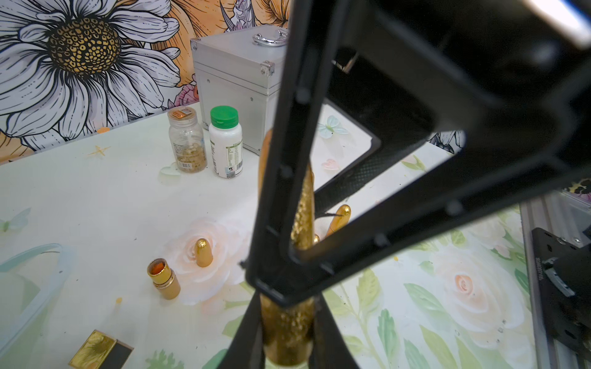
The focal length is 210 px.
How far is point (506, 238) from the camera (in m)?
0.369
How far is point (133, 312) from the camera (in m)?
0.220
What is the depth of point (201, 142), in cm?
34.5
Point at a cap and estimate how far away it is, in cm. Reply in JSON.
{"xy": [224, 114], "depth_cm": 30.6}
